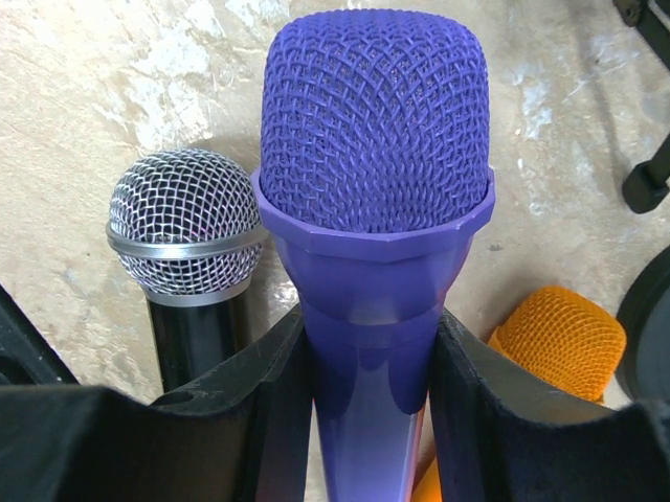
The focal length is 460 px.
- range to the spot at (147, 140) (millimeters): 178
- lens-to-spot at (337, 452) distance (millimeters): 131
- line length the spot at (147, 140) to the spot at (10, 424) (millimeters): 159
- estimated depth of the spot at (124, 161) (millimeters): 181
